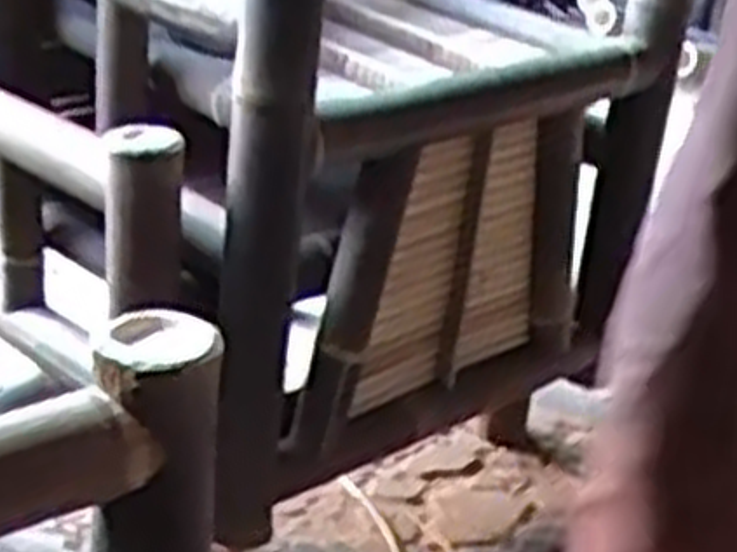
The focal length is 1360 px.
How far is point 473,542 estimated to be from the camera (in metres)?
1.518

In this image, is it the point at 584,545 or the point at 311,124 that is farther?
the point at 311,124

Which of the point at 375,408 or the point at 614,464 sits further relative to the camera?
the point at 375,408

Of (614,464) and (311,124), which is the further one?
(311,124)

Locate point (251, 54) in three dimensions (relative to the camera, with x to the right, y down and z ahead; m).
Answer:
(-0.097, -0.182, 1.128)

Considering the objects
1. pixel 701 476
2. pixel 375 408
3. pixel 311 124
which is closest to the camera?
pixel 701 476

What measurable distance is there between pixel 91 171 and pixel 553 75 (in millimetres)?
489

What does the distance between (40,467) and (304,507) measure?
84.3 cm

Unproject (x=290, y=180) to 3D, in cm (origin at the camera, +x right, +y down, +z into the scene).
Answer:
(-7.1, -8.6, 123.2)

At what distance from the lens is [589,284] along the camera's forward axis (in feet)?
5.431

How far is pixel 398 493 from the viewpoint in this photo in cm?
161.5

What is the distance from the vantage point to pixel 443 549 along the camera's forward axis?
1.503 meters

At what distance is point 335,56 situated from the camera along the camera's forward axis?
1404mm

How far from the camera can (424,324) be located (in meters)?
1.460

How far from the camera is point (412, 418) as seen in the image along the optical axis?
1.484m

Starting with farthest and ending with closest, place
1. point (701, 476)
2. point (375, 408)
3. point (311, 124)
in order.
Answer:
point (375, 408) > point (311, 124) > point (701, 476)

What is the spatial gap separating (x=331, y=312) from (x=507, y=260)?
25.7 cm

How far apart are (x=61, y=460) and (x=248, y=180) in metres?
0.525

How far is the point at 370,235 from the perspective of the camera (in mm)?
1337

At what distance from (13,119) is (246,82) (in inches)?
17.67

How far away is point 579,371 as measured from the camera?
65.24 inches

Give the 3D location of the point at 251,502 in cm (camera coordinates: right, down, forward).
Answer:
(-11.8, 22.9, 136.6)

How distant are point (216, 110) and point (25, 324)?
0.308m
